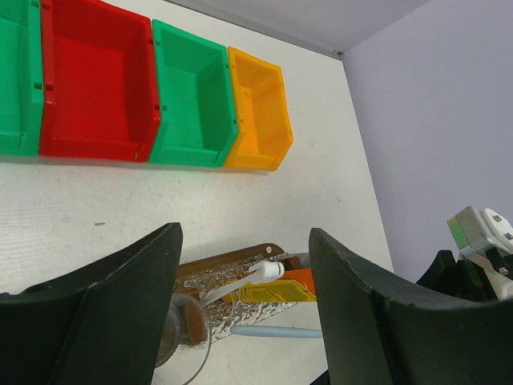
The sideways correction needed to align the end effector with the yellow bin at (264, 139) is 18 millimetres right.
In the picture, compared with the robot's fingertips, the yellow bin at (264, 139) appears higher.
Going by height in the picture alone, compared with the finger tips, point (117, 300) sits lower.
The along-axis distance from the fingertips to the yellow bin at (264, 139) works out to 367 millimetres.
